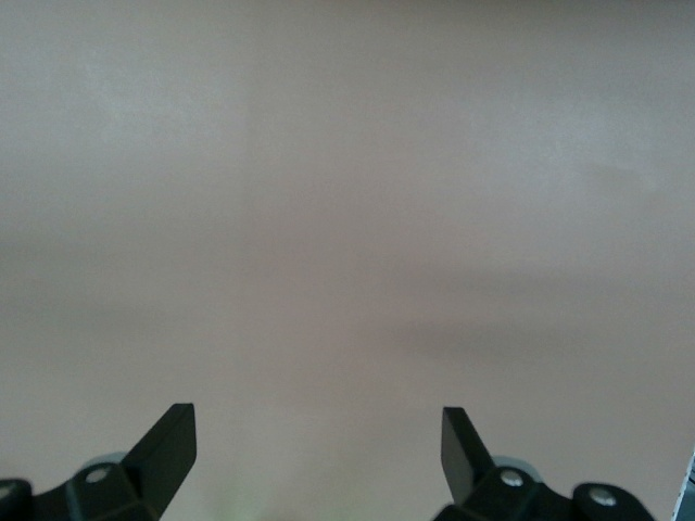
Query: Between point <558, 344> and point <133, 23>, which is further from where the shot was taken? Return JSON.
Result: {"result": "point <558, 344>"}
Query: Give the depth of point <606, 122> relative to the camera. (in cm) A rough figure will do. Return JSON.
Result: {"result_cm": 57}
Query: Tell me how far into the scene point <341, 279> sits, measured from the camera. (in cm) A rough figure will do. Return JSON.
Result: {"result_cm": 59}
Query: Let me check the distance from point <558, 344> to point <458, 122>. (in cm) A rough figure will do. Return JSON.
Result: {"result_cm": 36}
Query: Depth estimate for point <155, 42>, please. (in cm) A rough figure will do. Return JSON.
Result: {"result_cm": 51}
